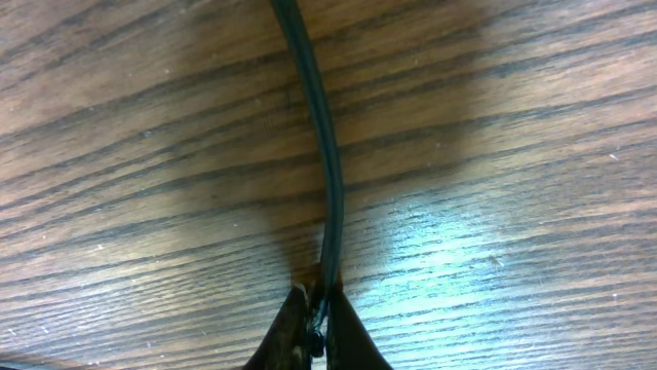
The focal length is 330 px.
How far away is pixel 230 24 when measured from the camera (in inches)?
2.54

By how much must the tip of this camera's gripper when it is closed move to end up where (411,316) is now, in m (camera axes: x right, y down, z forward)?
(0.025, 0.004, 0.003)

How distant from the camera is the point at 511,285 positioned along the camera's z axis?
9.0cm

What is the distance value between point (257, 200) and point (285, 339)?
33 mm

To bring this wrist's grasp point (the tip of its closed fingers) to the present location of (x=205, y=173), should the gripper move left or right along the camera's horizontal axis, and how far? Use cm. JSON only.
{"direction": "left", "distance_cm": 2.9}

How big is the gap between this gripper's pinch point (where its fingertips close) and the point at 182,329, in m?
0.049

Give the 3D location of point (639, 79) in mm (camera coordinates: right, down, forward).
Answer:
(61, -20, 65)

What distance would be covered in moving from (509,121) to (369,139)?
3.0cm

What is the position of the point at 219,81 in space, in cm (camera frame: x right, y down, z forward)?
(-2.2, -2.1, 7.0)

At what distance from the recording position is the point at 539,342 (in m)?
0.100

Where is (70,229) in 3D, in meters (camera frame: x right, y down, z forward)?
(-0.070, 0.013, 0.091)

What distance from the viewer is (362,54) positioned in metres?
0.066

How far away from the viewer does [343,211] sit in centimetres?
8.2

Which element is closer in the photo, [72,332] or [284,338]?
[284,338]

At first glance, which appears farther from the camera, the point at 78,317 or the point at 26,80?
the point at 78,317

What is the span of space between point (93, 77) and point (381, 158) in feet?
0.214

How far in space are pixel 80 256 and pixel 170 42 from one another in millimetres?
69

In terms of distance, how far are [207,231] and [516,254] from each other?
0.081 metres

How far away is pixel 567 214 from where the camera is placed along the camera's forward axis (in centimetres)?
7.9

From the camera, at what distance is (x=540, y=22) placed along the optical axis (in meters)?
0.061

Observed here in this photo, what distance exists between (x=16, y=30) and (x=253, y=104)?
1.96 inches

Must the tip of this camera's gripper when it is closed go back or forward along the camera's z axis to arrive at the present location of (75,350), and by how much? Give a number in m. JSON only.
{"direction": "forward", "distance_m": 0.021}

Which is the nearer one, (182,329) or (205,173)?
(205,173)

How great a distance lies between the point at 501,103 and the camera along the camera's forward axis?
0.068m

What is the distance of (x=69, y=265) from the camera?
0.097 m
